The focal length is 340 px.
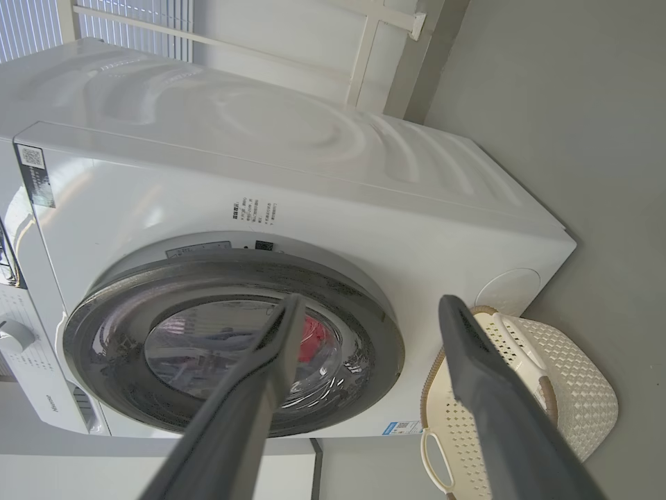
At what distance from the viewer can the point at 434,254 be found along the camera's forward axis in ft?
1.556

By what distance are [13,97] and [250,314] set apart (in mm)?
381

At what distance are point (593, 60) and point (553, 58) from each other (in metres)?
0.107

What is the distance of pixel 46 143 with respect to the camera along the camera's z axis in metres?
0.360

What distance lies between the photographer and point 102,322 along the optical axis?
437 millimetres

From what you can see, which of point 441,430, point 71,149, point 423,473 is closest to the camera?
point 71,149

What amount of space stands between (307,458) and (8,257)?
1884mm

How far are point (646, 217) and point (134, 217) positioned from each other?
2.126 ft

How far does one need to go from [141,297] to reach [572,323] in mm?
623

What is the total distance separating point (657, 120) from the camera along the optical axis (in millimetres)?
430

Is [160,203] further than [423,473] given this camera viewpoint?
No

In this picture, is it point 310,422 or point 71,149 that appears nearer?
point 71,149

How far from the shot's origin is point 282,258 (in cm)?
40.6

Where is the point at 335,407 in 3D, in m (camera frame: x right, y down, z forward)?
(0.003, 0.313, 0.652)

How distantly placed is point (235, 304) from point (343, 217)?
20.2 cm

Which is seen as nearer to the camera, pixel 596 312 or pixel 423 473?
pixel 596 312

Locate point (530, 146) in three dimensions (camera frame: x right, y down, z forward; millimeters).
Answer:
(394, -208, 668)

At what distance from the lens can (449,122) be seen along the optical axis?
3.331ft

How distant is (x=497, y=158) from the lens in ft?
2.493

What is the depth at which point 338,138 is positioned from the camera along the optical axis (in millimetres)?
588

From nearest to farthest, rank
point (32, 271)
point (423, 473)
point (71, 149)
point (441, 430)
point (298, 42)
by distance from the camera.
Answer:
point (71, 149)
point (32, 271)
point (441, 430)
point (423, 473)
point (298, 42)

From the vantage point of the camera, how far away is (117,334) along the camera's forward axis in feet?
1.518

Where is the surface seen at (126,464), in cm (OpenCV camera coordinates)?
(-103.1, 106.9, 166.4)
